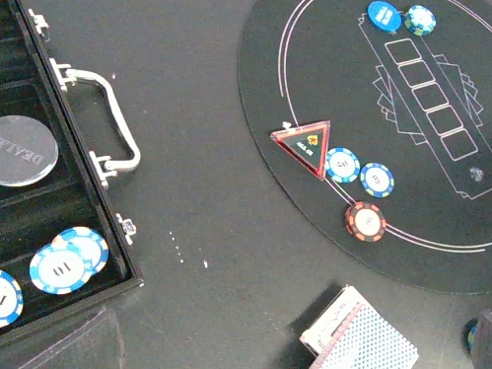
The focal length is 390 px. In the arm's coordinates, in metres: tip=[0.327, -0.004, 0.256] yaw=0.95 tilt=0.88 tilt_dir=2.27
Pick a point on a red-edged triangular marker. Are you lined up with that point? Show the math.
Red-edged triangular marker: at (306, 144)
Going straight down, the gripper lands at: (211, 355)
Error right in the image ~ 0.077 m
Error up in the image ~ 0.206 m
Image right, in the arm's axes = (cos(yaw), sin(yaw)) = (cos(0.95), sin(0.95)) = (0.582, 0.813)
Image up, in the arm's axes = (-sin(yaw), cos(yaw)) = (-0.813, 0.582)
Move = error right * image right + error up * image up = 0.077 * (0.582, 0.813) + 0.206 * (-0.813, 0.582) = (-0.123, 0.182) m
Target = tip + move = (0.327, -0.004) + (-0.123, 0.182) = (0.204, 0.178) m
Length of the move = sqrt((-0.123)**2 + 0.182**2) = 0.220 m
Lined up (within 0.02 m)? 0.220 >= 0.02, so no
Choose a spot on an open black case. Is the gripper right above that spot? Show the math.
Open black case: at (37, 209)
Going straight down, the gripper lands at: (211, 355)
Error right in the image ~ -0.146 m
Error up in the image ~ 0.103 m
Image right, in the arm's axes = (cos(yaw), sin(yaw)) = (cos(0.95), sin(0.95)) = (0.582, 0.813)
Image up, in the arm's axes = (-sin(yaw), cos(yaw)) = (-0.813, 0.582)
Move = error right * image right + error up * image up = -0.146 * (0.582, 0.813) + 0.103 * (-0.813, 0.582) = (-0.169, -0.059) m
Target = tip + move = (0.327, -0.004) + (-0.169, -0.059) = (0.158, -0.063) m
Length of the move = sqrt((-0.169)**2 + (-0.059)**2) = 0.179 m
Lined up (within 0.02 m)? 0.179 >= 0.02, so no
